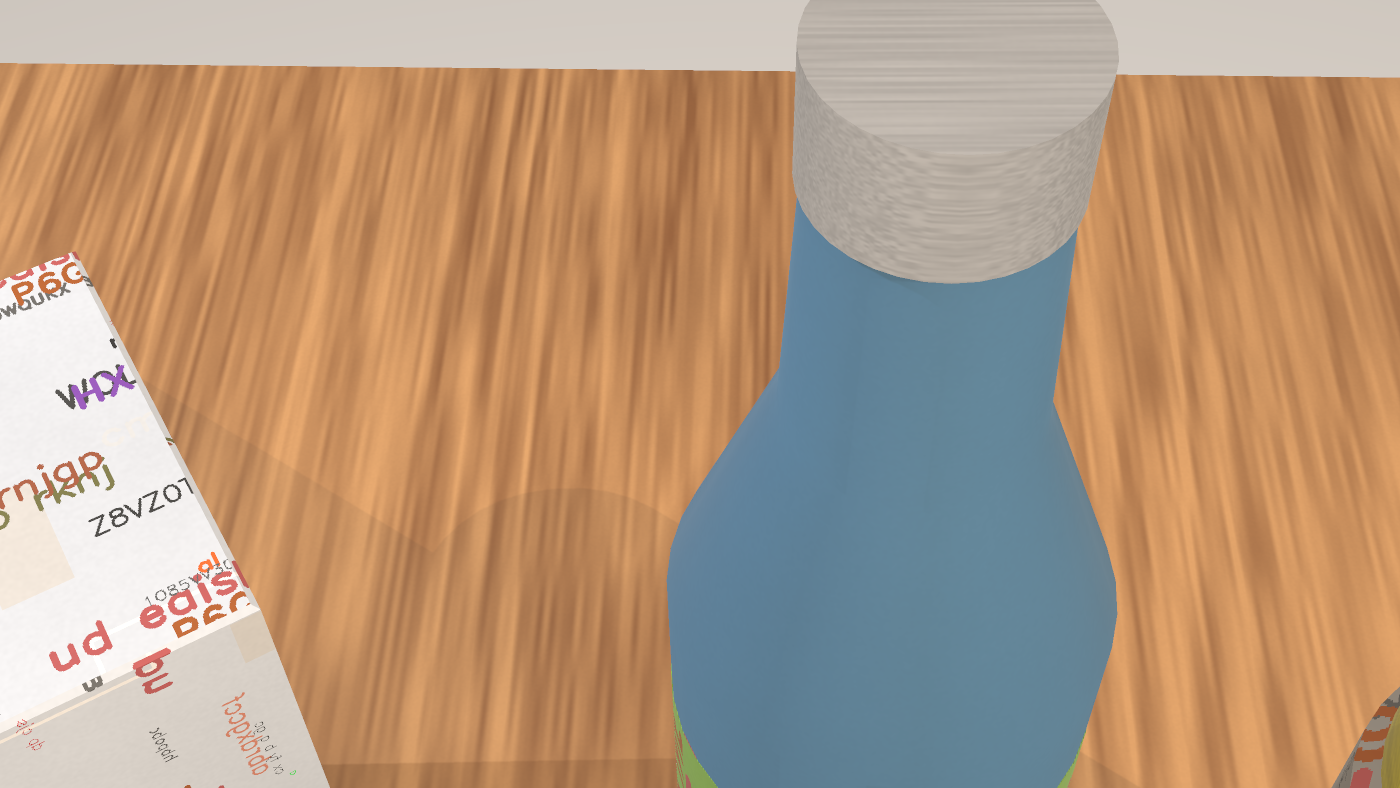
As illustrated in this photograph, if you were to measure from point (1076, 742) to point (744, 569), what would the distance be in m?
0.06

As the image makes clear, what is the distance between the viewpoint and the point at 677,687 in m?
0.25

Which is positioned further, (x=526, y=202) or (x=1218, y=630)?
(x=526, y=202)

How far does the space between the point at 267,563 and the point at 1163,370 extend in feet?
0.71

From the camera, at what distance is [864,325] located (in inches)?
7.17

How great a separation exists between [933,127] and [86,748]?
0.13 meters

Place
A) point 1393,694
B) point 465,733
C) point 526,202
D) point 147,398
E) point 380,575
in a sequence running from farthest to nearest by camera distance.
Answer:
point 526,202, point 380,575, point 465,733, point 1393,694, point 147,398

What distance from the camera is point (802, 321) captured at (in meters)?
0.19

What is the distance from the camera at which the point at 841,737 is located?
221 millimetres

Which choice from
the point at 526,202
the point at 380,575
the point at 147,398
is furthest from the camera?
the point at 526,202

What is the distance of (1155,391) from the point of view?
43.7cm

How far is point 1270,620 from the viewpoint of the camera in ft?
1.30

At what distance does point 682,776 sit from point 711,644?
47mm

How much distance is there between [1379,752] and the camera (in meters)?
0.26

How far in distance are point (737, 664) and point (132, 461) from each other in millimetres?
81

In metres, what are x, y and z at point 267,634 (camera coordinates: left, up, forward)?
(0.053, -0.030, 0.222)

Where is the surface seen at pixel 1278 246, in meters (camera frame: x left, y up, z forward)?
(-0.149, 0.038, 0.466)

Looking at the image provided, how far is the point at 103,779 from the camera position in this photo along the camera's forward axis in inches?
8.87

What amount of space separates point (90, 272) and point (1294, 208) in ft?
1.03

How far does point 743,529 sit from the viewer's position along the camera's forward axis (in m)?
0.22

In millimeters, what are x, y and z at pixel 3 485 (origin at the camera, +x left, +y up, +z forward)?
(88, -12, 229)

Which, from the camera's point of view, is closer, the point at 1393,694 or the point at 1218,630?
the point at 1393,694
